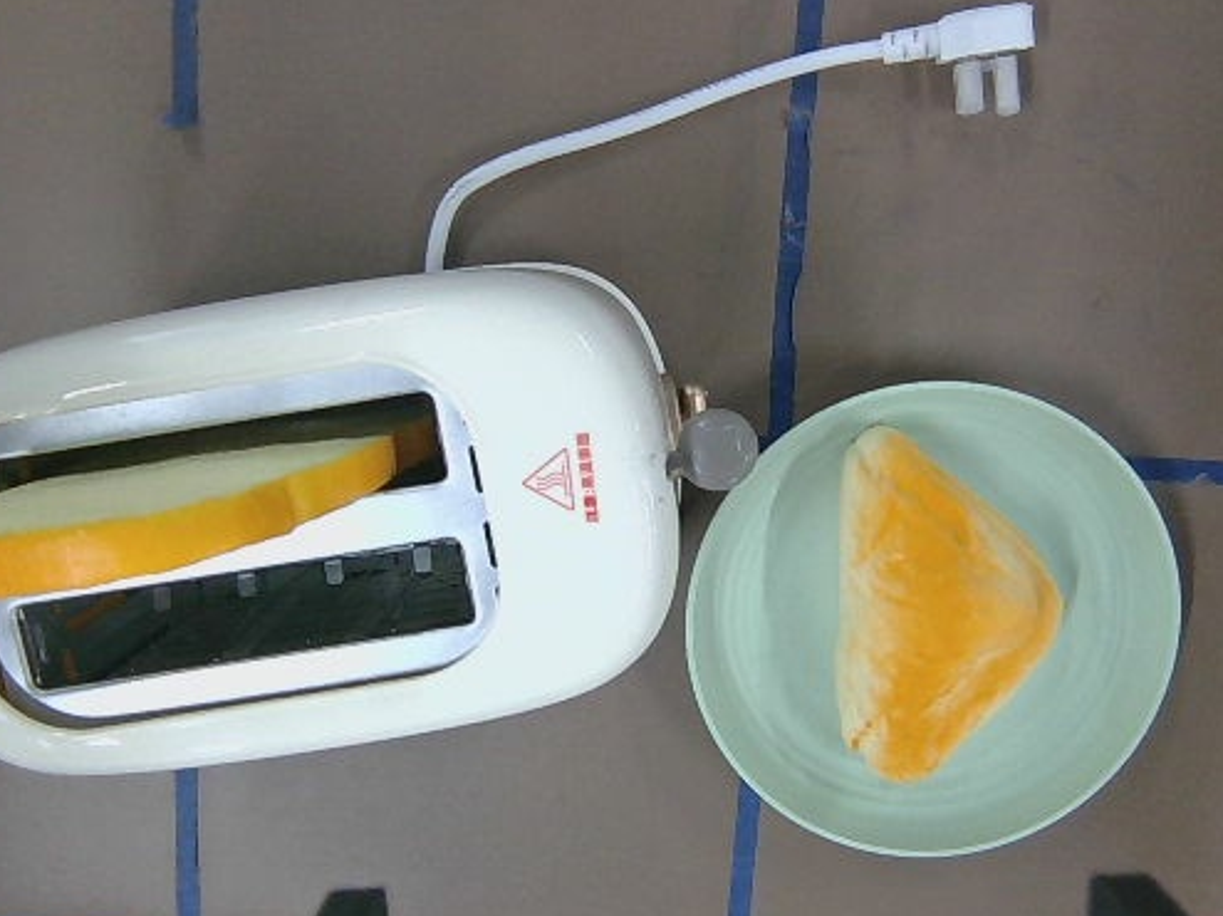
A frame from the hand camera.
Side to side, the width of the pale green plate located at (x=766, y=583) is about 0.200m.
